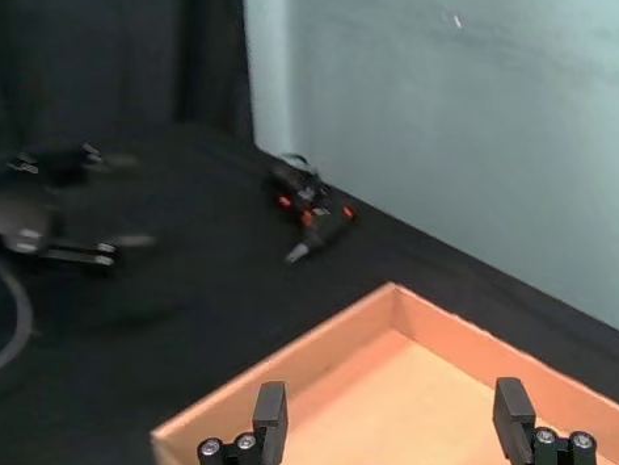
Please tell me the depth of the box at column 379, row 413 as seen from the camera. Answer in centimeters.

About 34 centimeters from the camera.

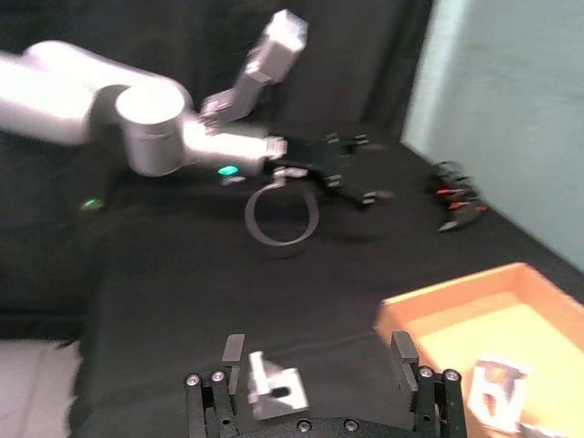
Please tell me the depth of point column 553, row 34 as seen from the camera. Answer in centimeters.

About 76 centimeters from the camera.

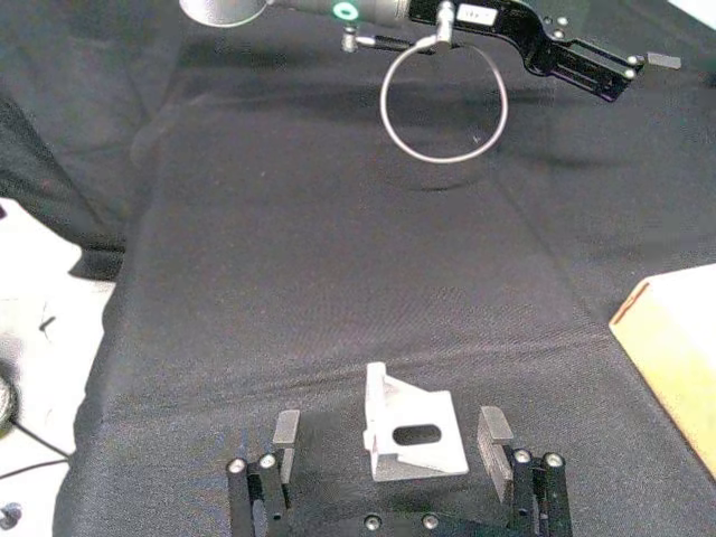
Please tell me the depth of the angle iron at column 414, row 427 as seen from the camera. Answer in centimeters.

About 19 centimeters from the camera.

